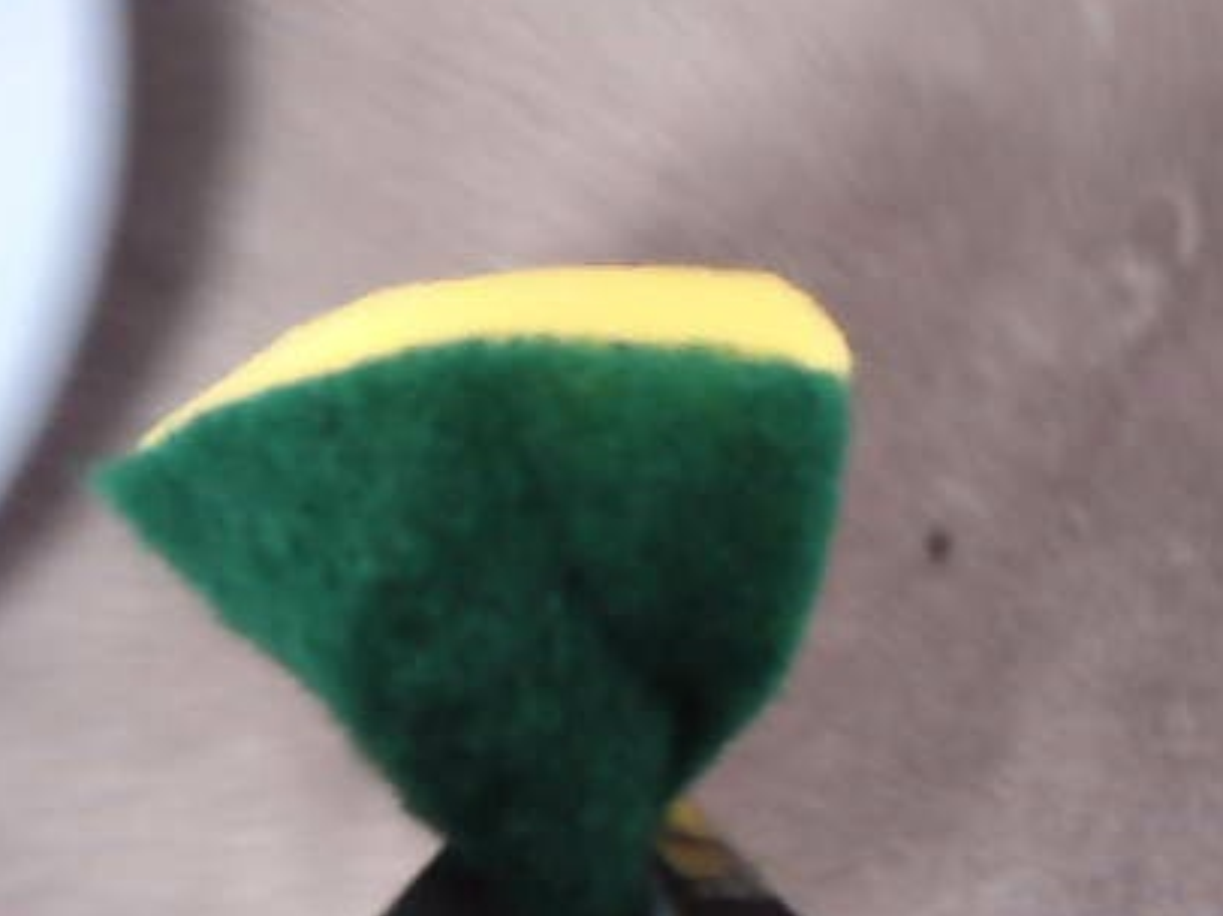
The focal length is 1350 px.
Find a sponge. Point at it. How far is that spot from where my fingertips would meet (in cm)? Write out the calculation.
Where the fingertips would meet: pixel (594, 864), depth ≈ 12.3 cm
Sponge: pixel (516, 510), depth ≈ 10.3 cm
Ahead = object depth - fingertip depth = 10.3 - 12.3 = -2.0 cm
Right of the fingertips ≈ -0.6 cm
Down from the fingertips ≈ -3.2 cm
Straight-line distance = √(ahead² + right² + down²) = √((-2.0)² + (-0.6)² + (-3.2)²) = 3.8 cm
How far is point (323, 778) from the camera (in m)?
0.192
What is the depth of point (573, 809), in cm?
10.2
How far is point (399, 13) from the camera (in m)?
0.195
